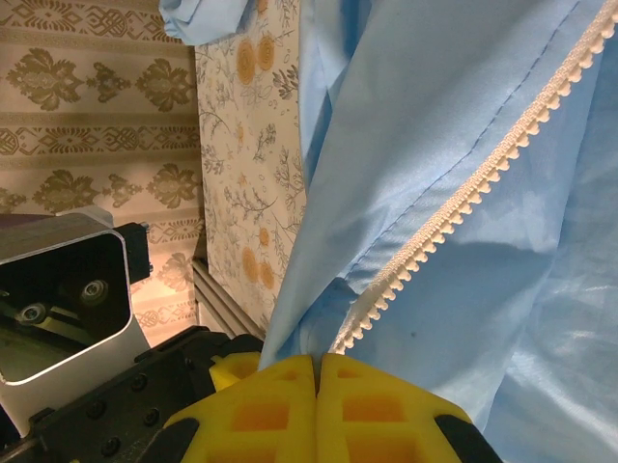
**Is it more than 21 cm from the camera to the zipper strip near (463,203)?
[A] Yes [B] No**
[B] No

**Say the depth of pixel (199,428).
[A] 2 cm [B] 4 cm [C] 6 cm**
[C] 6 cm

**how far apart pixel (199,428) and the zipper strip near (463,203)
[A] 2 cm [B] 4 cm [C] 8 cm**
[C] 8 cm

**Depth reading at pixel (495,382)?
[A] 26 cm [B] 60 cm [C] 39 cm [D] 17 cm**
[D] 17 cm

